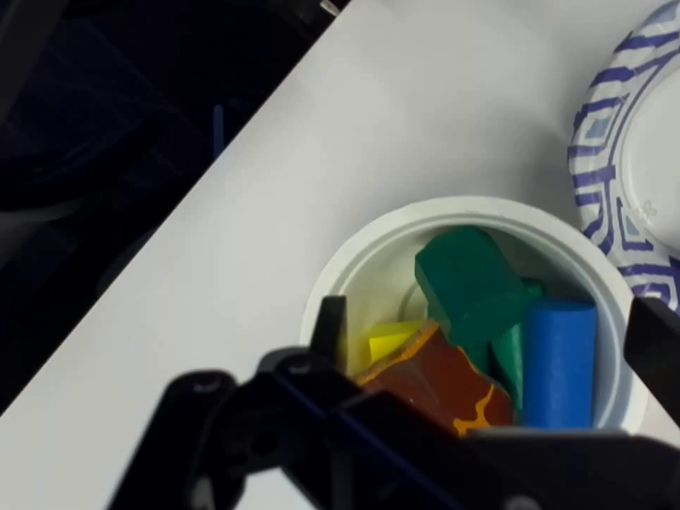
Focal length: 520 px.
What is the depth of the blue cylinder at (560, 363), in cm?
24.2
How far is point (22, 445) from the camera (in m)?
0.37
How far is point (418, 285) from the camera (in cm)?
28.1
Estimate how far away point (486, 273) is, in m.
0.24
